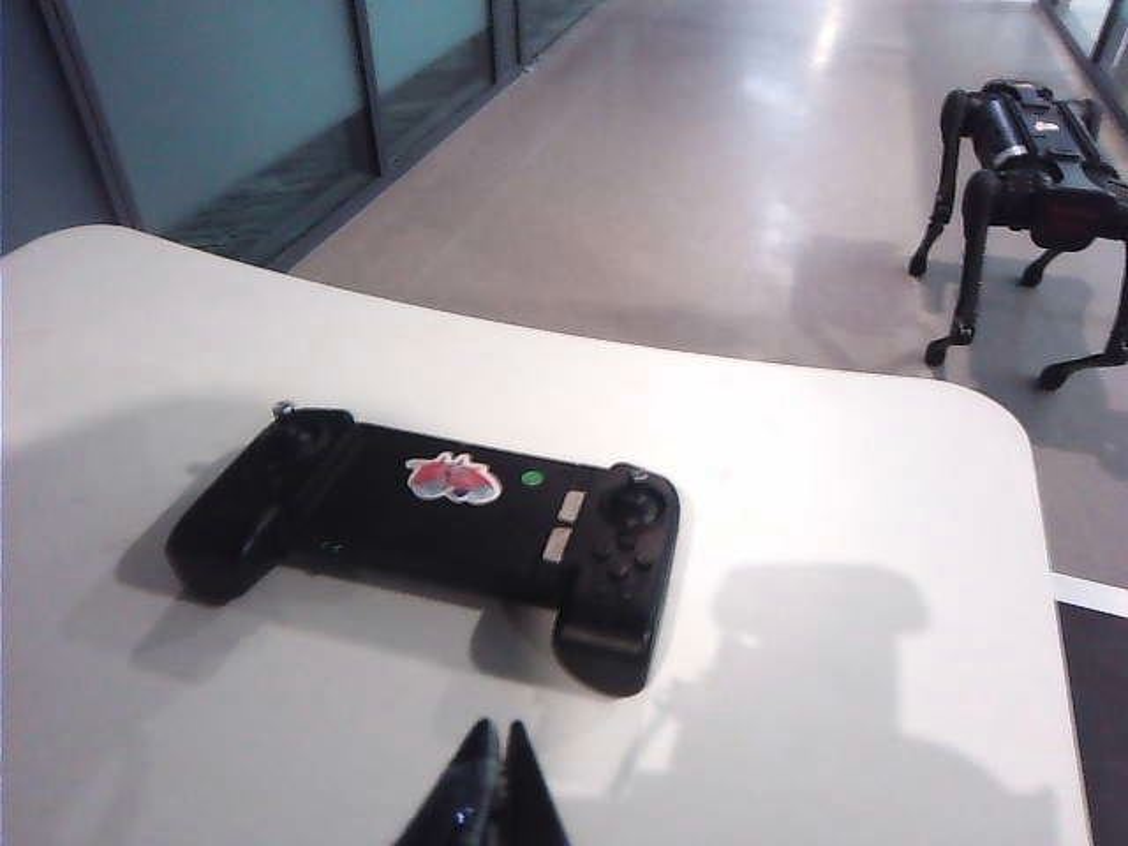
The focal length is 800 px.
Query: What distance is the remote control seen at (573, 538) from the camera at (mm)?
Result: Approx. 350 mm.
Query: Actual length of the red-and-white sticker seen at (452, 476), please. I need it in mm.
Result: Approx. 44 mm.
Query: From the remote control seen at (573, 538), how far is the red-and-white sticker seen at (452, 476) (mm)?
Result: Approx. 76 mm.
